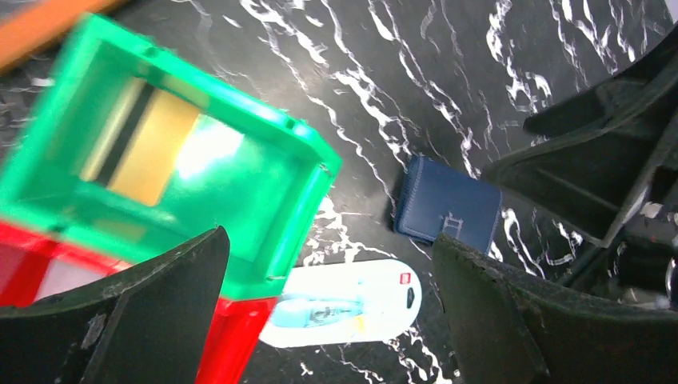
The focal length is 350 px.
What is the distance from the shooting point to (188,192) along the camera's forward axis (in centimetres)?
26.1

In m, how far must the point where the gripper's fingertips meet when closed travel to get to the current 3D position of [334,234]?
0.157

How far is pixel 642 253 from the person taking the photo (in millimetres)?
375

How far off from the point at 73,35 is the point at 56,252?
0.474ft

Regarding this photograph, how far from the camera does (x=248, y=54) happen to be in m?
0.267

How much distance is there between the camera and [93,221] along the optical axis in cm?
20.8

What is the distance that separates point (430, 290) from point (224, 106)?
0.833 ft

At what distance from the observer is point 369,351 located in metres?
0.329

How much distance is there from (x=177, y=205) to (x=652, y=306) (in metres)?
0.483

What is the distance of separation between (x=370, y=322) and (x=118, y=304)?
28.0 cm

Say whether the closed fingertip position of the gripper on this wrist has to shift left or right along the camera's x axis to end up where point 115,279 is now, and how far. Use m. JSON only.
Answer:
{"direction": "left", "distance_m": 0.055}

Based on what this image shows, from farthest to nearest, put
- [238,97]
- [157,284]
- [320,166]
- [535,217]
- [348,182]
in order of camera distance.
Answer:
[535,217] > [348,182] > [320,166] > [238,97] > [157,284]

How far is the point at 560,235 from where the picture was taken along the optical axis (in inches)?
15.25

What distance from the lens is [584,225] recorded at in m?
0.173

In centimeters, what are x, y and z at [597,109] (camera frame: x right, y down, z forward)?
(17.8, -5.8, 23.0)

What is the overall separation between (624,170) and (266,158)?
221 millimetres

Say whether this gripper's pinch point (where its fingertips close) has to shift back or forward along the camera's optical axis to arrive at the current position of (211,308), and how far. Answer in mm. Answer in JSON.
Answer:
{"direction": "back", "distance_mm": 18}

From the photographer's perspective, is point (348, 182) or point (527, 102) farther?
point (527, 102)

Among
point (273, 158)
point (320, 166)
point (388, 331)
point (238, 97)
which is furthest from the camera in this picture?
point (388, 331)

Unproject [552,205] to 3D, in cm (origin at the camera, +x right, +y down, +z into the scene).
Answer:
(11.7, 0.5, 18.3)

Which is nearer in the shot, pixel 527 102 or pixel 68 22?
pixel 68 22

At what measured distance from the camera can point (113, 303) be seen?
7.4cm

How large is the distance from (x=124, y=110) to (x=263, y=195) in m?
0.116

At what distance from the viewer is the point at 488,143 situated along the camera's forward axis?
0.344 metres

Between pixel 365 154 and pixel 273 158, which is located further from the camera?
pixel 365 154

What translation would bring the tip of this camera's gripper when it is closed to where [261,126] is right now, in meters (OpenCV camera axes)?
(-0.047, -0.065, 0.089)

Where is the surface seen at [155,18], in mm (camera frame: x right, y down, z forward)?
(-127, -127, 245)
